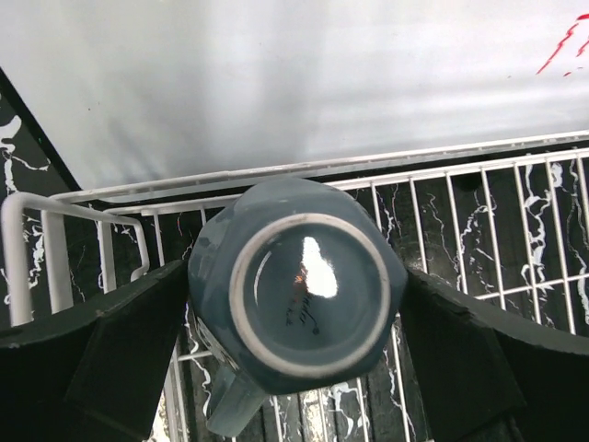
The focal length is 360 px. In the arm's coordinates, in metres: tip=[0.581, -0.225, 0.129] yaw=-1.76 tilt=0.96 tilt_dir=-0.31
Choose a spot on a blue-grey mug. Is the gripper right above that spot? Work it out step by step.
Blue-grey mug: at (299, 295)
Where the gripper would land: (291, 270)
Offset right in the image ≈ -0.006 m, ignoring height (the point only appears right of the landing spot because of the viewpoint)
Offset up in the image ≈ -0.004 m
Image right, in the arm's axes = (cos(yaw), sin(yaw)) = (cos(-1.76), sin(-1.76)) = (-0.188, -0.982)
Image up, in the arm's axes = (-sin(yaw), cos(yaw)) = (0.982, -0.188)
Move = offset right × image right + offset up × image up = -0.006 × (-0.188, -0.982) + (-0.004) × (0.982, -0.188) = (-0.003, 0.007) m
Target = tip + move = (0.581, -0.225) + (-0.003, 0.007) = (0.578, -0.218) m
Distance to move = √((-0.003)² + 0.007²) = 0.008 m
Lined up (within 0.02 m)? 0.008 < 0.02, so yes
